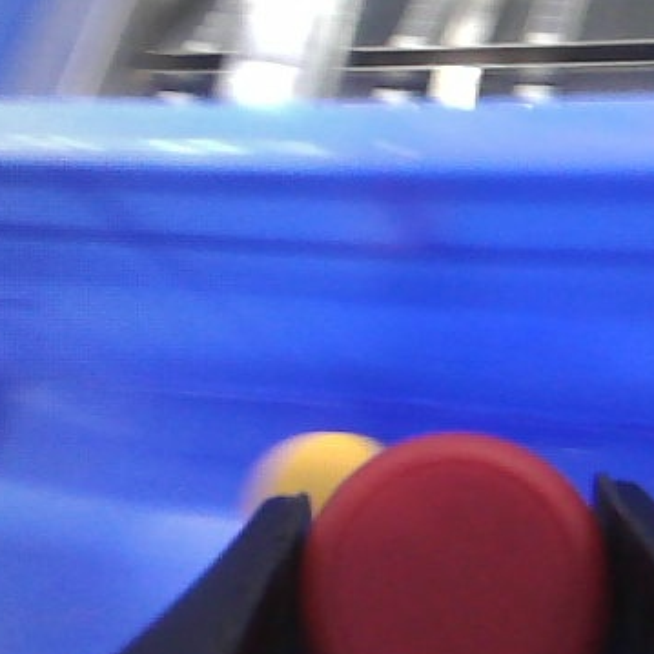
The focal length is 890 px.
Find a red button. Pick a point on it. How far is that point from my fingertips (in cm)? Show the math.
Where the fingertips would meet: pixel (453, 555), depth ≈ 11.7 cm
Red button: pixel (454, 563), depth ≈ 9.9 cm
Ahead = object depth − fingertip depth = 9.9 − 11.7 = -1.8 cm
Right of the fingertips ≈ 0.0 cm
Down from the fingertips ≈ -0.4 cm
Distance = √(ahead² + right² + down²) = √((-1.8)² + 0.0² + (-0.4)²) = 1.8 cm
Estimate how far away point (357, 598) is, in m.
0.10
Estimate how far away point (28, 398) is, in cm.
31.8
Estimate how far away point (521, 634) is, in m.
0.10
